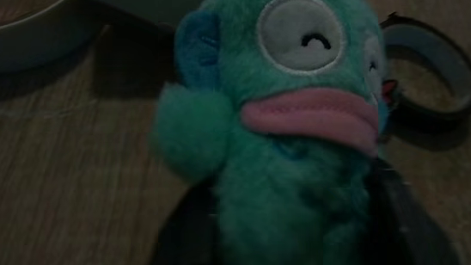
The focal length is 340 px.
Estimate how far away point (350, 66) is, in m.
0.085
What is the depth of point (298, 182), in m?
0.073
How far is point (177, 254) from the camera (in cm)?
6.7
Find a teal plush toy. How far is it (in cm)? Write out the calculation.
Pixel: (294, 128)
Edge pixels: (154, 128), (377, 131)
Apparent size = sqrt((377 - 154)^2 + (131 - 128)^2) = 223 px
Physical size ≈ 5.4 cm
Distance = focal length * physical size / apparent size = 340 * 5.4 / 223 = 8.2 cm
